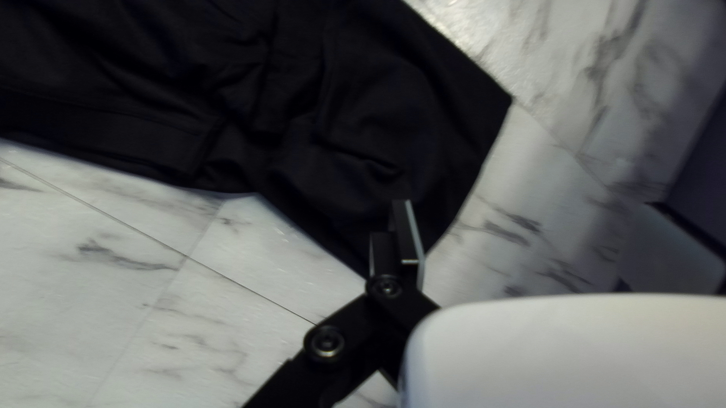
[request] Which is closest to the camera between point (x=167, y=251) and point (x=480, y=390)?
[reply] The closer one is point (x=480, y=390).
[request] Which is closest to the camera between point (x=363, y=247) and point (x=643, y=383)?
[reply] The closer one is point (x=643, y=383).
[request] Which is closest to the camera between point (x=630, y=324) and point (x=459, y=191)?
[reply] The closer one is point (x=630, y=324).
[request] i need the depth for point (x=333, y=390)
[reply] Somewhere near 91 mm.
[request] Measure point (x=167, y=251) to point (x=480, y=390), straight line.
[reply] That's roughly 304 mm.
